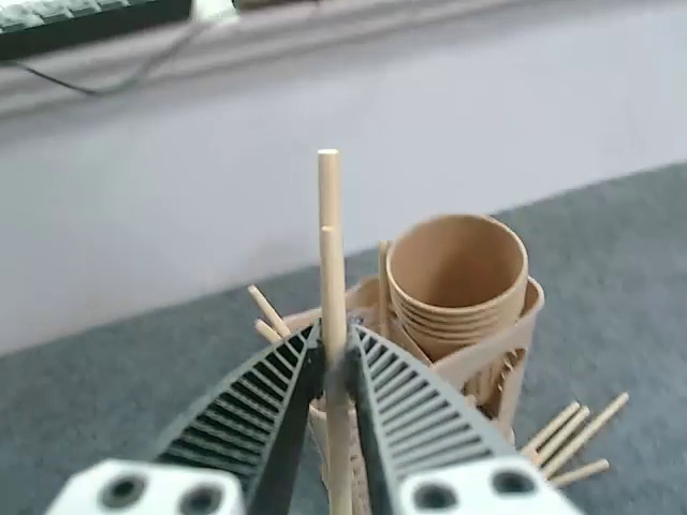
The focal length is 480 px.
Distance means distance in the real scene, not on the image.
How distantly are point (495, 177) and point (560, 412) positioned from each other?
0.906 feet

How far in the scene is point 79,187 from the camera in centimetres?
43.5

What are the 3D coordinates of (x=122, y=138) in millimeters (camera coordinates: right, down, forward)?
(-190, -104, 420)

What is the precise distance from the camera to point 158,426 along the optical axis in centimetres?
42.7

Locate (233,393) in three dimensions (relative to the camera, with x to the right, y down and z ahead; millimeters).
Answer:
(-23, 27, 100)

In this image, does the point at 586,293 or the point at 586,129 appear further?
the point at 586,129

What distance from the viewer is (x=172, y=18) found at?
13.77 inches

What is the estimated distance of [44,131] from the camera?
39.8cm

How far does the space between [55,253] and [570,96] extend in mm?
547

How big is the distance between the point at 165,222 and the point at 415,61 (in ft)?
0.932

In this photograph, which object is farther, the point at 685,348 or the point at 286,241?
the point at 286,241

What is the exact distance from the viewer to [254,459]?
85 millimetres

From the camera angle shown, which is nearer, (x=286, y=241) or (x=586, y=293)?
(x=586, y=293)

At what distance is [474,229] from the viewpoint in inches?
11.41

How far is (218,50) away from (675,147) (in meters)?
0.564

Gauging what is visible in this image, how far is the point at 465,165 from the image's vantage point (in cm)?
53.5

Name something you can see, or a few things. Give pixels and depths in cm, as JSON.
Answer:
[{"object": "basket", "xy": [482, 358], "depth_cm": 26.9}]

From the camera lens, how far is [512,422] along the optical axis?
14.09 inches
